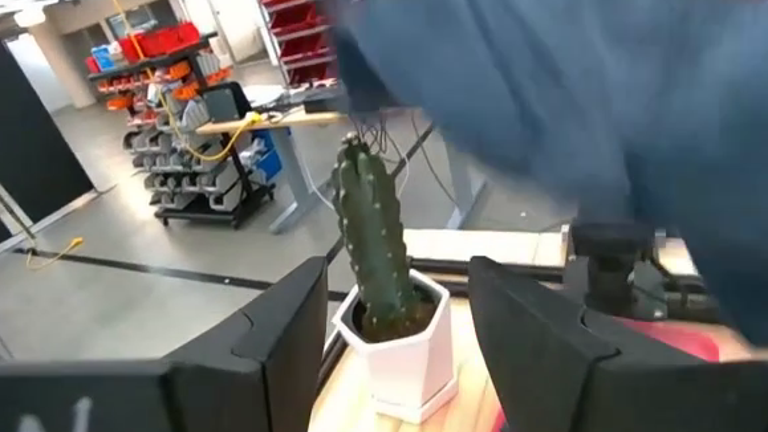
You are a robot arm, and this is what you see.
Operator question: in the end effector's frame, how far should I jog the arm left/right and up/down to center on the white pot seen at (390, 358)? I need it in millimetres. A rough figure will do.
21 to the right, 273 down
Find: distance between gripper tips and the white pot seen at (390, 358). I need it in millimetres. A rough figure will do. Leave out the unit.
405
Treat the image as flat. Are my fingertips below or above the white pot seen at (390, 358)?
above
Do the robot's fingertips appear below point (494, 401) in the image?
no
